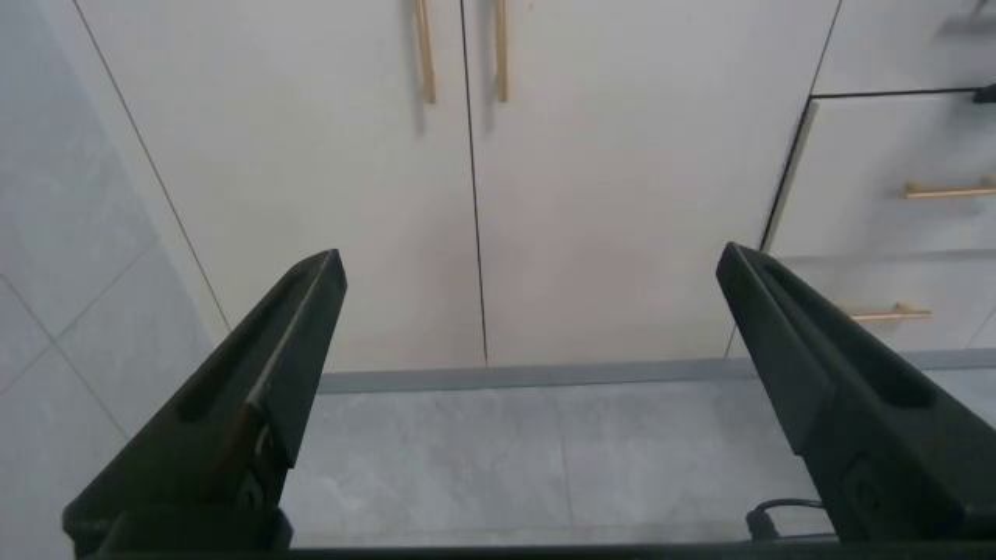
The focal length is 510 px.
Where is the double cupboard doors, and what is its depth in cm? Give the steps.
Pixel: (467, 187)
Opposite edges: (164, 185), (777, 185)
Size in the image = 777 - 164 = 613 px
Actual size ≈ 76.7 cm
Distance = focal length · actual size / size in the image = 510 · 76.7 / 613 = 63.8 cm
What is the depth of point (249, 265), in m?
0.694
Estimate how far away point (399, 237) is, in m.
0.677
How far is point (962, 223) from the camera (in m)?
0.703
